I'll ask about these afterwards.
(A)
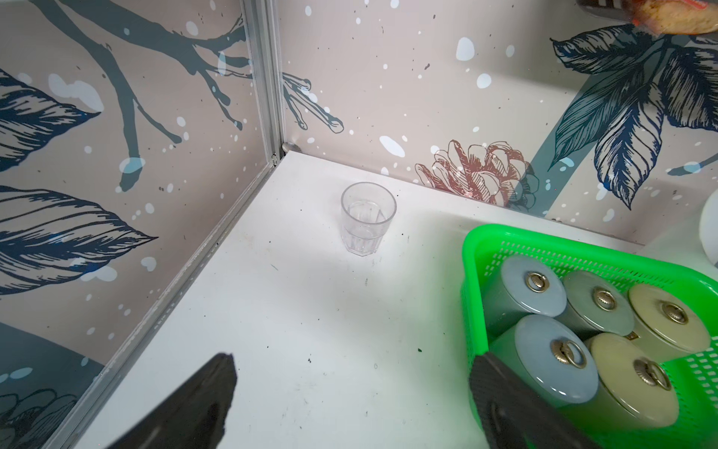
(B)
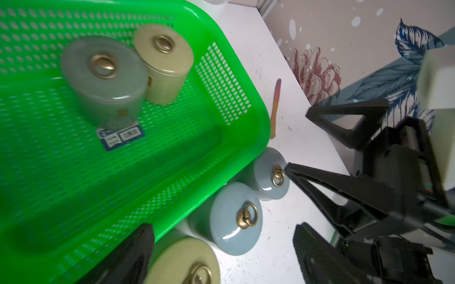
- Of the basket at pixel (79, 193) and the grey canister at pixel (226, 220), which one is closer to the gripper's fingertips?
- The grey canister
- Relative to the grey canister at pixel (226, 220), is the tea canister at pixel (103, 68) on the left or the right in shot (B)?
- Left
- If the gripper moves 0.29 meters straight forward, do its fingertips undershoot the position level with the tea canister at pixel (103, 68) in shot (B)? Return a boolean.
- False
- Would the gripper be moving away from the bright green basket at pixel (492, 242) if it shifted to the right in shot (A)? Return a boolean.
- False
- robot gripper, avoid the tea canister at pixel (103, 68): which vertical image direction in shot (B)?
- Down
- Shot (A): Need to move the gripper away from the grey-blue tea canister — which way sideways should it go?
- Left
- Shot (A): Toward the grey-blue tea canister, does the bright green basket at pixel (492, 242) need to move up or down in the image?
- Down
